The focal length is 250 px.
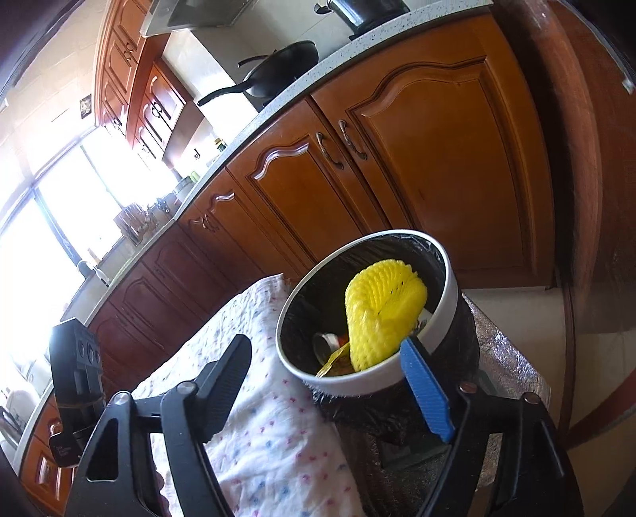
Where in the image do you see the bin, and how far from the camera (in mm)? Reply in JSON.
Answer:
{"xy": [357, 385], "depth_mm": 169}

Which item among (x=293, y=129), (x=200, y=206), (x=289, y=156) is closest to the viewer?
(x=293, y=129)

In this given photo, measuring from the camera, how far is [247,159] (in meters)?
0.69

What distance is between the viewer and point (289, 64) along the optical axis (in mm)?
576

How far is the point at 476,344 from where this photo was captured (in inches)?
8.59

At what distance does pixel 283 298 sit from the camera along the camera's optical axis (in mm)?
414

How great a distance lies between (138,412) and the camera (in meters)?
0.07

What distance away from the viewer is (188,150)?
160.0cm

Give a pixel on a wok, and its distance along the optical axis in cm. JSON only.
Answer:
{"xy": [278, 71], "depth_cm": 58.6}

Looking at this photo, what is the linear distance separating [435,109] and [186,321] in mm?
1653

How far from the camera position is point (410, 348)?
4.12 inches

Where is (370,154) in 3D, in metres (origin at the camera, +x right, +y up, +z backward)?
(0.110, 0.266, -0.499)

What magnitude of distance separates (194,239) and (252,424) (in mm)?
1457

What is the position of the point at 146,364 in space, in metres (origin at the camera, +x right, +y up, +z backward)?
(-1.122, -0.583, -1.185)

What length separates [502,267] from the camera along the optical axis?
0.53 metres

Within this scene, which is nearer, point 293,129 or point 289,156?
point 293,129

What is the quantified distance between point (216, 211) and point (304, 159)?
60.8cm

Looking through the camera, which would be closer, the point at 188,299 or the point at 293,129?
the point at 293,129

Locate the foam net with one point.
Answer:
[381, 318]

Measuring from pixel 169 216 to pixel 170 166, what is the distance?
56.5 cm
